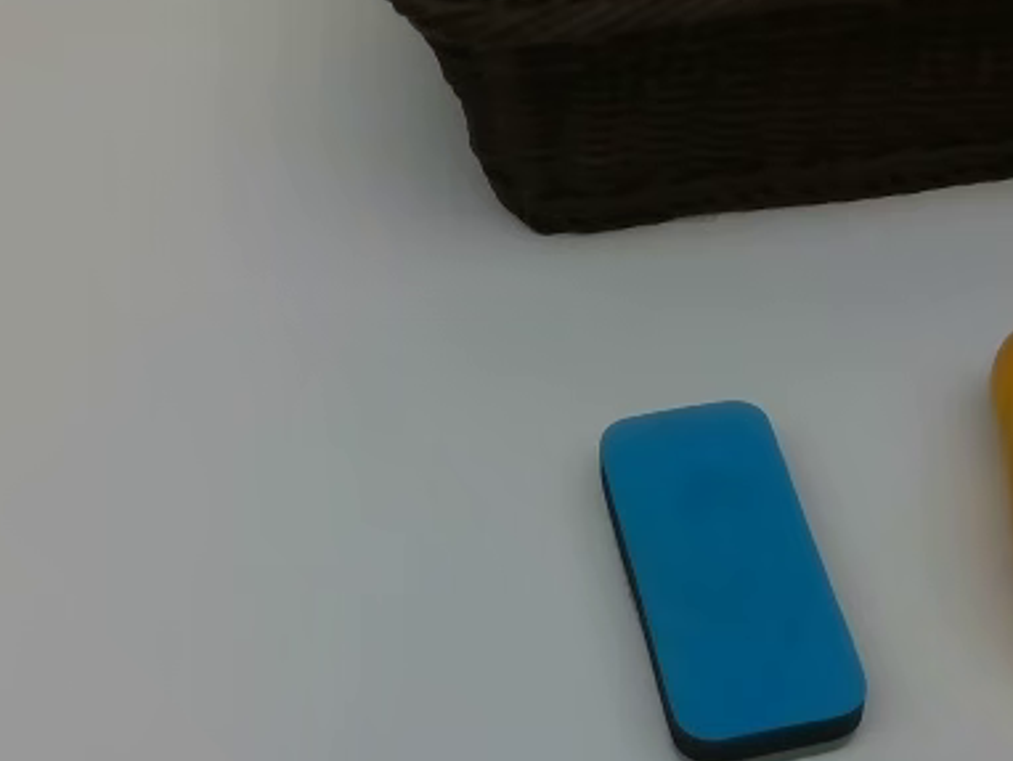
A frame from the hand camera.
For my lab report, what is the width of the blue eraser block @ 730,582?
~5.0 cm
